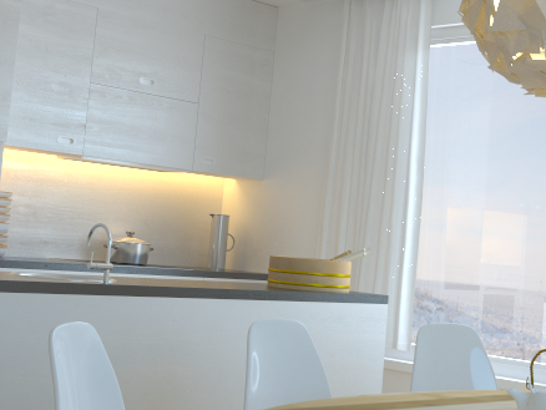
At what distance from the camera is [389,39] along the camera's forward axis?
6425 millimetres

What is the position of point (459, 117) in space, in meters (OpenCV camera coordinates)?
(1.06, -0.50, 6.22)

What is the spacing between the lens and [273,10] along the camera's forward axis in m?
7.23

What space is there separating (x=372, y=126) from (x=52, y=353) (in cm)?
398

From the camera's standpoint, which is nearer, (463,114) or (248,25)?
(463,114)

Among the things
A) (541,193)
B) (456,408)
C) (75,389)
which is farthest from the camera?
(541,193)

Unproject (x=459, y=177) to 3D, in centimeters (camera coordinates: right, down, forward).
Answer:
(105, -16, 619)

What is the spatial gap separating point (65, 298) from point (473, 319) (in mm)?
2859

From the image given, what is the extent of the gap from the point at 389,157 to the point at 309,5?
1315 millimetres

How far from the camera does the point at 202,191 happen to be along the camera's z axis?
24.2 ft

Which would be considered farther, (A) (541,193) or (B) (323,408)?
(A) (541,193)

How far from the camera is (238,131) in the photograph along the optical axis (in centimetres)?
705

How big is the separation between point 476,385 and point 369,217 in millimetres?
2364

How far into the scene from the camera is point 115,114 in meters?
6.39

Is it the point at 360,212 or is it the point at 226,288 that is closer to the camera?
the point at 226,288

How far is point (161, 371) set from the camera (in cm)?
416

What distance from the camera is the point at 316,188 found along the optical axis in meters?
6.86

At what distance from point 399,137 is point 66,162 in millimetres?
1993

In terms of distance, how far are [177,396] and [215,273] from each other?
250 centimetres

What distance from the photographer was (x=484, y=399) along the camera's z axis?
3341mm

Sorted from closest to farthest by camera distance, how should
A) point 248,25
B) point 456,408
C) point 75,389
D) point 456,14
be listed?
point 75,389
point 456,408
point 456,14
point 248,25

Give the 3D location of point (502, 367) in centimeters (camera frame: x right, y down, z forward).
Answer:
(121, 85, 585)

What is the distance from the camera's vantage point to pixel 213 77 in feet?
22.6
